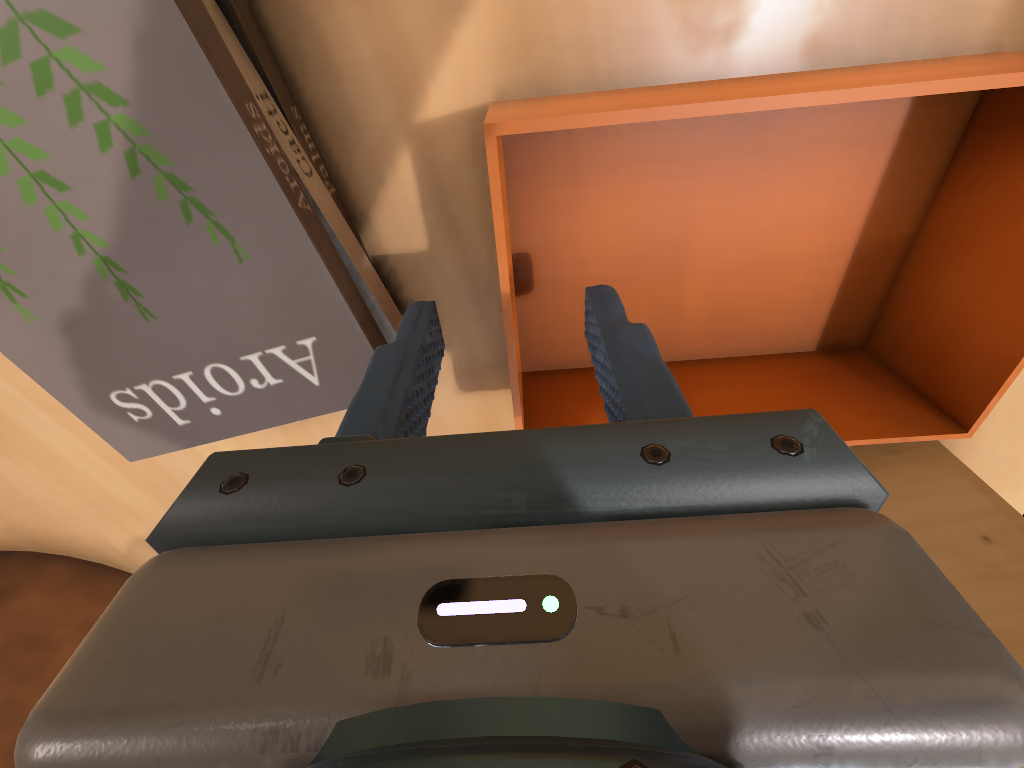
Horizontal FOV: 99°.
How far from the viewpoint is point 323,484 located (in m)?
0.073

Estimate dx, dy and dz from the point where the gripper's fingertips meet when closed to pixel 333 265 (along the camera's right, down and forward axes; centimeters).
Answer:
(-6.8, -2.1, 0.6)

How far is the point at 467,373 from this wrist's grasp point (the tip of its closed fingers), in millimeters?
91

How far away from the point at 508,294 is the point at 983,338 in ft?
0.623

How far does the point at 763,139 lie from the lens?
0.176 meters

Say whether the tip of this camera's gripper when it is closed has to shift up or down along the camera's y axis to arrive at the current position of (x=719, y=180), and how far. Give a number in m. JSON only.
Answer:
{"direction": "up", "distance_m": 0.061}

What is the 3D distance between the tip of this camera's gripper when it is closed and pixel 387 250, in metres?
0.081

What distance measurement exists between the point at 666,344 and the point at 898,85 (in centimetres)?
13.6

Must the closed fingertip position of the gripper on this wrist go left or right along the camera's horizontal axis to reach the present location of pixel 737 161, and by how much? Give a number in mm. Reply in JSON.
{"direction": "right", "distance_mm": 93}

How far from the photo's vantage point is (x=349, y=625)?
0.174ft

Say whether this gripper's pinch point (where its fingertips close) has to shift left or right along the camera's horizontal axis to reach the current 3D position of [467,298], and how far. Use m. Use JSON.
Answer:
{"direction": "left", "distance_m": 0.022}

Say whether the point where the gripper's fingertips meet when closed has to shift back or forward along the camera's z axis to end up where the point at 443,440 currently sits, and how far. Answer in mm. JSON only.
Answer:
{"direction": "back", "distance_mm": 83}

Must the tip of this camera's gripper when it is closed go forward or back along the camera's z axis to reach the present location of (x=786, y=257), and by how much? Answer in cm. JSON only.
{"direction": "forward", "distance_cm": 4.3}

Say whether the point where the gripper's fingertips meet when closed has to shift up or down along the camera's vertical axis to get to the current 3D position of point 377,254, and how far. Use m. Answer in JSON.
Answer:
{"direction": "up", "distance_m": 0.036}

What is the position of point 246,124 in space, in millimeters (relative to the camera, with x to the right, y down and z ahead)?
(-82, -81, 136)

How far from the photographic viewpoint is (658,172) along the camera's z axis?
183 millimetres

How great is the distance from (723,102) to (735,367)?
149 mm

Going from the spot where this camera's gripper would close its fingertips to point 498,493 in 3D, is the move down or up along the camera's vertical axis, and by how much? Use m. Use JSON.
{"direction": "down", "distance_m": 0.042}

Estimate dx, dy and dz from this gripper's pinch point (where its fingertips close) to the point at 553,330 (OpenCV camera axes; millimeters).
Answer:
(22, -3, 66)

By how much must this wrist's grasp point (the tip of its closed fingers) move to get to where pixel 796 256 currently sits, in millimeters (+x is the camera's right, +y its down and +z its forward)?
(133, -35, 43)
